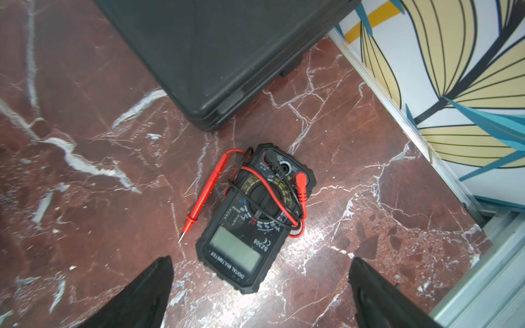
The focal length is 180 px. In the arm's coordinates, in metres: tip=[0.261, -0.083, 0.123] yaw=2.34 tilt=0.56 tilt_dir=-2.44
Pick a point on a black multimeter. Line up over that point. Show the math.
Black multimeter: at (239, 244)
Spot straight below the gripper: (255, 231)
Offset right in the image ≈ -0.014 m
Offset up in the image ≈ -0.012 m
Image right, in the arm's axes = (cos(yaw), sin(yaw)) = (cos(2.34), sin(2.34)) = (-0.696, 0.718)
Image up, in the arm's axes = (-sin(yaw), cos(yaw)) = (-0.718, -0.696)
Move = offset right × image right + offset up × image up = -0.014 × (-0.696, 0.718) + (-0.012) × (-0.718, -0.696) = (0.018, -0.002) m
Target = tip + move = (0.261, -0.083) + (0.018, -0.002) = (0.279, -0.085) m
Length of the move = √(0.018² + (-0.002)²) = 0.018 m
Lined up before moving (within 0.02 m)? 0.018 < 0.02, so yes
